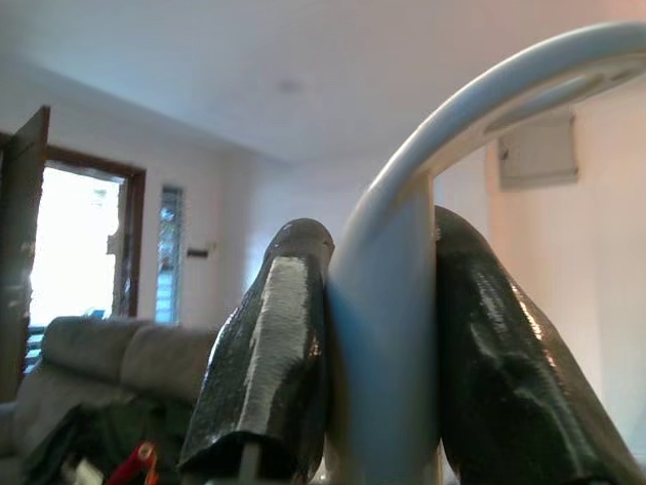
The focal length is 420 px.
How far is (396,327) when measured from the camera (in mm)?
66

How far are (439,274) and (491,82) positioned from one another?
0.030 m

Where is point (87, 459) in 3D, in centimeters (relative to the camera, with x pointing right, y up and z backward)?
(-54.1, -49.9, -95.8)

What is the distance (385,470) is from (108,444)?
1052 mm

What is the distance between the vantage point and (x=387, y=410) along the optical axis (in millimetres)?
68

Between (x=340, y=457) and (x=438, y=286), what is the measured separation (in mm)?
34

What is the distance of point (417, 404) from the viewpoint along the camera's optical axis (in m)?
0.067

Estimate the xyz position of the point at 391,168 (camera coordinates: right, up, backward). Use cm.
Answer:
(1.1, 1.2, -6.5)

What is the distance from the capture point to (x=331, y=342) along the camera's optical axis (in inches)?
2.76

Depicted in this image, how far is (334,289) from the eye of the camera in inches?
2.73

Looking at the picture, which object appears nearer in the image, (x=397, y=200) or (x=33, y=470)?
(x=397, y=200)

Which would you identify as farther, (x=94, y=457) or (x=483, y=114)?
(x=94, y=457)

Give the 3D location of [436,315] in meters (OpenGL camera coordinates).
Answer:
(0.019, -0.012, -0.068)

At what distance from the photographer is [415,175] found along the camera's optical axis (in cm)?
6.3

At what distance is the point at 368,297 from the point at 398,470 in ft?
0.096

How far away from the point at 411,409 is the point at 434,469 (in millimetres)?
12

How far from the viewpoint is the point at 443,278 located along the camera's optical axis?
0.223 feet

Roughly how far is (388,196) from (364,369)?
2.8 cm

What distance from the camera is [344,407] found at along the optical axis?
0.070m

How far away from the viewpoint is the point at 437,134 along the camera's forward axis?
0.061m

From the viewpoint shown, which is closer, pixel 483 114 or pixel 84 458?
pixel 483 114
